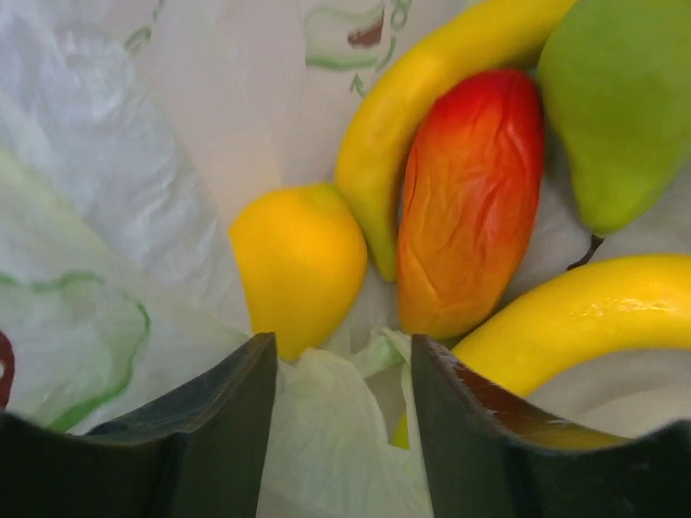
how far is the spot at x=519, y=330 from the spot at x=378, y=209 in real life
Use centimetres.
about 8 cm

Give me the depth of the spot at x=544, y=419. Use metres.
about 0.08 m

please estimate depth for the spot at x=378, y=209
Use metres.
about 0.22 m

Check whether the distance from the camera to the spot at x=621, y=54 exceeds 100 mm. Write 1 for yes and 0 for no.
1

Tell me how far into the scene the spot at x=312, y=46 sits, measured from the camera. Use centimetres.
about 25 cm

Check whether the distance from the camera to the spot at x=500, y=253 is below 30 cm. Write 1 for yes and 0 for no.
1

